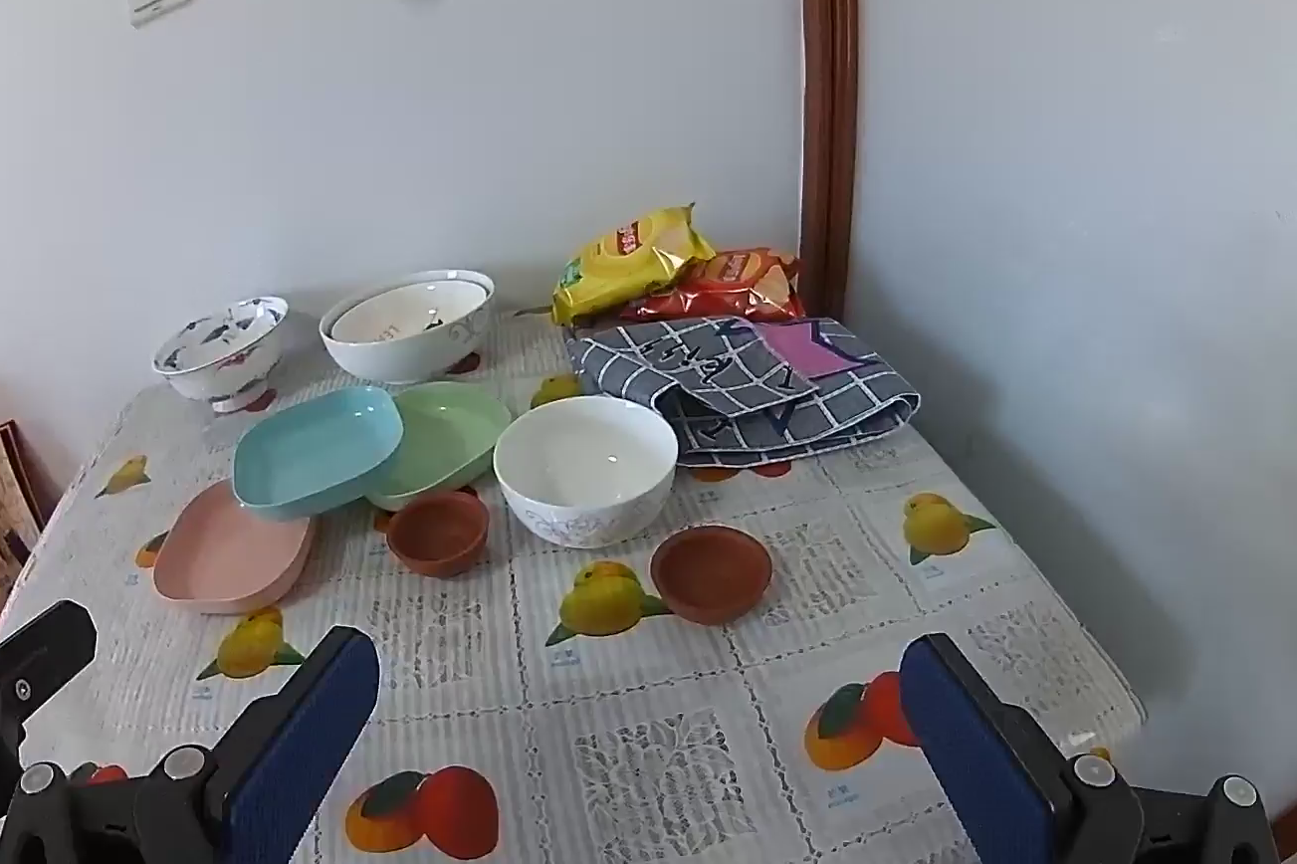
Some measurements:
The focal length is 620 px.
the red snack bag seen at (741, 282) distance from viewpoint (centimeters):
61.9
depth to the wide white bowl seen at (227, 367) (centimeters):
52.4
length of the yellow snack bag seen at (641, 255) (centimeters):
16.9
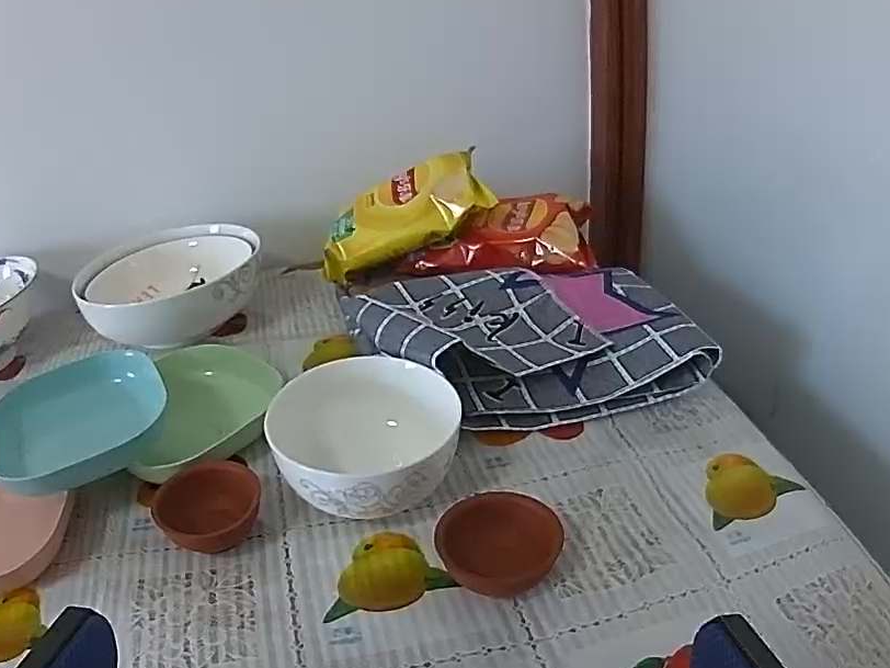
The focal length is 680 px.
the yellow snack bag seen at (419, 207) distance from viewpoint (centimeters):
62.8
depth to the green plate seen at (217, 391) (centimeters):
54.4
